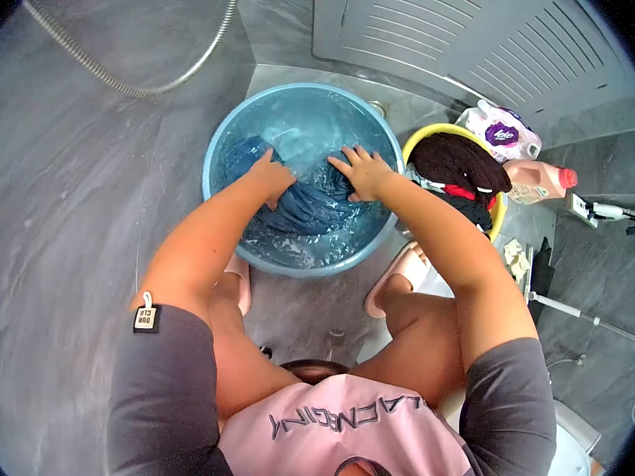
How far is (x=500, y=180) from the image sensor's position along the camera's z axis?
1.682 feet

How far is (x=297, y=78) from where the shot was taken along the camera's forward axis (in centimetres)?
68.6

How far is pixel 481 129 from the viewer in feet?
1.914

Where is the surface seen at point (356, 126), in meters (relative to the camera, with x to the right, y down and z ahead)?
(0.097, -0.272, 0.550)

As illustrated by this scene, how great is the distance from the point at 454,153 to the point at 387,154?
20.7 centimetres

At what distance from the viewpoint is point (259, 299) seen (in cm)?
69.6

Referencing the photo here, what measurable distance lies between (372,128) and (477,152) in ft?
0.986

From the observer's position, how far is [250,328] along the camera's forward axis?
710 millimetres

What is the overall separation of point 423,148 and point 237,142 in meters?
0.474

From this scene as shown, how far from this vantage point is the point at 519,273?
741mm

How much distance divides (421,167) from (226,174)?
49.6 centimetres

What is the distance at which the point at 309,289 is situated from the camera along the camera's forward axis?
0.701m

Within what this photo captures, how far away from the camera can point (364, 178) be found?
0.429 metres

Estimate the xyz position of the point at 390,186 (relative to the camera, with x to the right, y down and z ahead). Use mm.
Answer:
(119, -84, 379)

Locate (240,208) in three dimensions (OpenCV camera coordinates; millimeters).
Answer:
(-103, -41, 317)

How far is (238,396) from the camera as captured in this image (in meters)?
0.214
